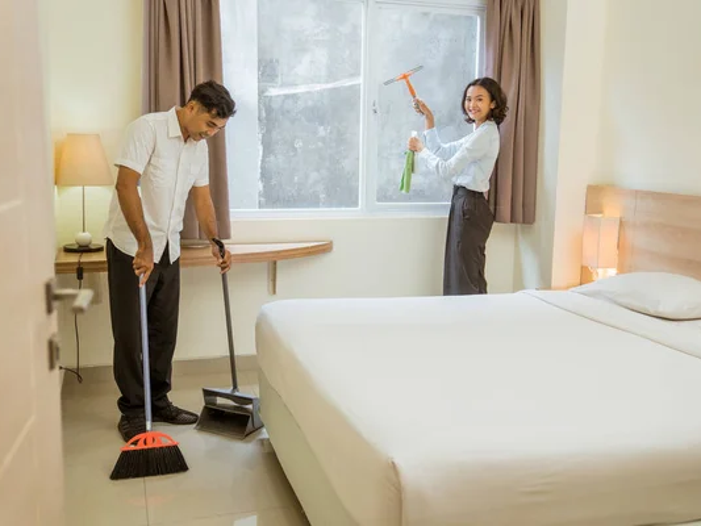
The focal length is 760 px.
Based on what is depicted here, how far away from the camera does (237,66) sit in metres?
4.14

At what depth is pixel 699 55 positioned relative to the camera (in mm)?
3448

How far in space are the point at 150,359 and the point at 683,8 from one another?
117 inches

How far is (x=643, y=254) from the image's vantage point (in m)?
3.74

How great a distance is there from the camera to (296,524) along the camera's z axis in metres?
2.59

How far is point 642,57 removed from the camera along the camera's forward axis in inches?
152

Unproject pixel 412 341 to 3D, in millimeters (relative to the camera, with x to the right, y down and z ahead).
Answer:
(220, 278, 2700)

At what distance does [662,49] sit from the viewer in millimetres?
3695

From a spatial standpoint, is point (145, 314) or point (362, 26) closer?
point (145, 314)

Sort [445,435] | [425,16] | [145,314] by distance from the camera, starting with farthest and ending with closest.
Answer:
[425,16]
[145,314]
[445,435]

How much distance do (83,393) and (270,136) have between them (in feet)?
5.55

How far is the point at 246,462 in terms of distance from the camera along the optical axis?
3.06 meters

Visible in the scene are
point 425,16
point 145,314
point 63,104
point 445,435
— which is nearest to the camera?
point 445,435

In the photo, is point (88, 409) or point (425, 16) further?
point (425, 16)

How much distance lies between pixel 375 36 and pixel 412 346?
2.32 meters

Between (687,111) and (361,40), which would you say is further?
(361,40)

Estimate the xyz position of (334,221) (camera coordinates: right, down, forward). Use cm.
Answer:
(-9, -24, 433)

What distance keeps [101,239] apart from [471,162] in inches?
77.3

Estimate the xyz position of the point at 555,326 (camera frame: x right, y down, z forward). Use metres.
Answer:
(0.80, 0.25, 2.96)

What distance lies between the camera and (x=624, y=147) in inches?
157

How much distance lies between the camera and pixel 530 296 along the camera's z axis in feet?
11.6

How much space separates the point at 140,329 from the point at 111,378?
0.83m

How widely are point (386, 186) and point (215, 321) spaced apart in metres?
1.28
